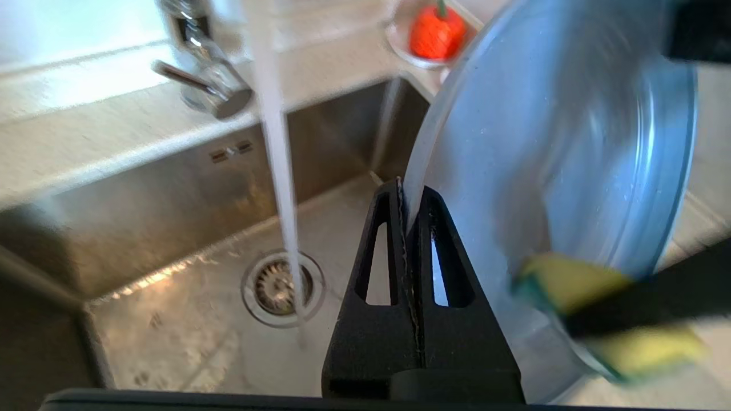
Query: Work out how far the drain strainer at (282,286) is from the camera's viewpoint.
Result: 54.4 cm.
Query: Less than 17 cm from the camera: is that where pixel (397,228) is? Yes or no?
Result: Yes.
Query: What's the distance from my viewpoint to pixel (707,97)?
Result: 38.2 cm.
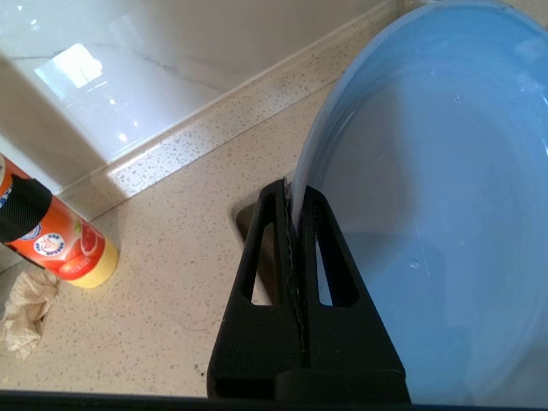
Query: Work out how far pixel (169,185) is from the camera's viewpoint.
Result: 43.0 cm.
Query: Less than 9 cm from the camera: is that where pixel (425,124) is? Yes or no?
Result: No.
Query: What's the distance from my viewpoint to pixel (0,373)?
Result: 33.1 cm.
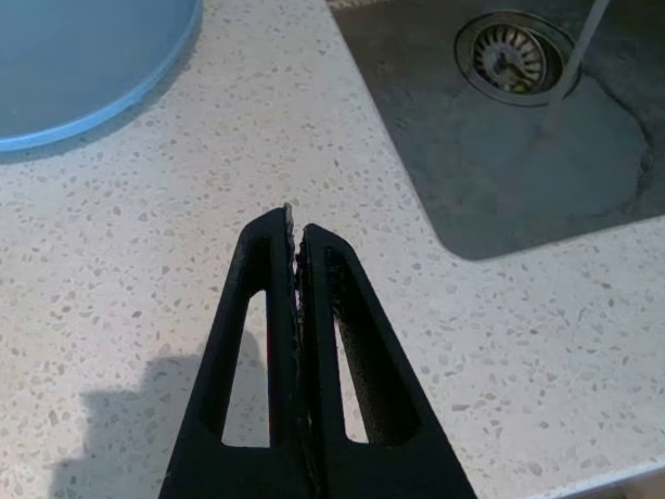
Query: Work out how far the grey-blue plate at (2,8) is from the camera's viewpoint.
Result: 35.7 cm.
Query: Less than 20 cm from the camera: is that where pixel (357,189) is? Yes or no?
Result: No.
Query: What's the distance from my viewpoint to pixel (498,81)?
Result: 67.3 cm.
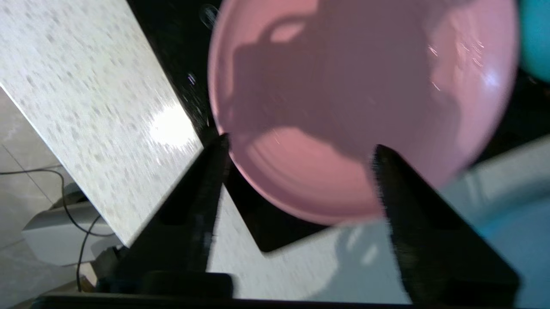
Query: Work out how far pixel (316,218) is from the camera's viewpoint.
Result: 20.9 cm.
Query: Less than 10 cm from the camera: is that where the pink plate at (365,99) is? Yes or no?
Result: No.
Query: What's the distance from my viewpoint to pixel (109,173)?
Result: 21.7 cm.
